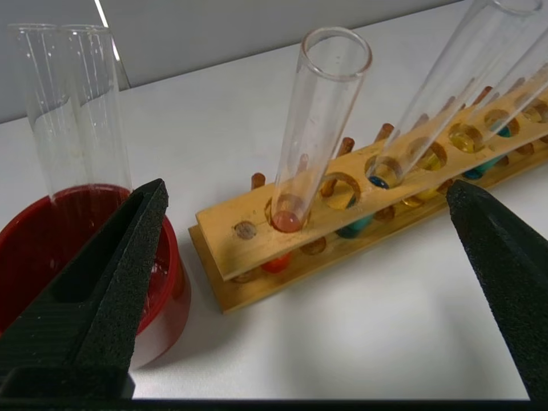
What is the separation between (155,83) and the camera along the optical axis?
33.3cm

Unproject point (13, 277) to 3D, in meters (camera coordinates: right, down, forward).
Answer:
(-0.119, 0.033, 0.168)

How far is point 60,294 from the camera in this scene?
3.05 inches

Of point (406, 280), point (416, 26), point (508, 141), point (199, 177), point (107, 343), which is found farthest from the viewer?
point (416, 26)

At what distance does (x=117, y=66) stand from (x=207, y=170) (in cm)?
11.8

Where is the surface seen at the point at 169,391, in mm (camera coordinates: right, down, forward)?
(-62, 110, 219)

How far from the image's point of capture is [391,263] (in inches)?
10.57

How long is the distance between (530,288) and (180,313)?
0.168 metres

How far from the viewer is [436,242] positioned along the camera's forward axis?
0.917ft

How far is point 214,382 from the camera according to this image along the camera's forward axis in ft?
0.733

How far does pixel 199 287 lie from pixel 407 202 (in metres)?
0.159

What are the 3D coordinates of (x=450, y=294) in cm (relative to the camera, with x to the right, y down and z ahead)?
(12.6, 6.3, 26.0)

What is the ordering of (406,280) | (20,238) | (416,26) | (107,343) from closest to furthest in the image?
(107,343) → (20,238) → (406,280) → (416,26)

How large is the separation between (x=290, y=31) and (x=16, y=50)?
0.230 metres

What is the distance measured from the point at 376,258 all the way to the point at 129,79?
256 millimetres

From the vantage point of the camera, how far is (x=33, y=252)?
178mm

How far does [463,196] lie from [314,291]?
15.8 cm

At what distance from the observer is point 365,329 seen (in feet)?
0.804

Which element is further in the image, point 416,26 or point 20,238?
point 416,26

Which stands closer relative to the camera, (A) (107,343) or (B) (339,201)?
(A) (107,343)

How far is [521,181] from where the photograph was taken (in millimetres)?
315

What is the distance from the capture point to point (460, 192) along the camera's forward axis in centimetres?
11.5
